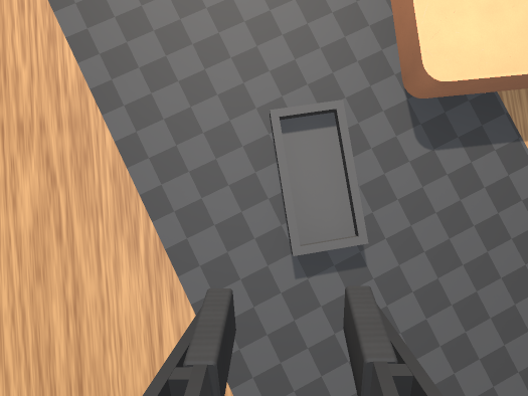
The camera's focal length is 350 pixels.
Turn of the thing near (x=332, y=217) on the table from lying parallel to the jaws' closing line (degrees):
82 degrees
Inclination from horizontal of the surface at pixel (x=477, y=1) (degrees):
0 degrees
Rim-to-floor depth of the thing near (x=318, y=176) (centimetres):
0.8 cm
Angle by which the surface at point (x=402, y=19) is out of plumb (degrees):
0 degrees
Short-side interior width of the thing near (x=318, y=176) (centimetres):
3.7 cm
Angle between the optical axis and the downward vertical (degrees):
3 degrees
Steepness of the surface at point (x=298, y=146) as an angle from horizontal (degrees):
0 degrees
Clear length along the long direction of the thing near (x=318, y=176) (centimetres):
8.3 cm
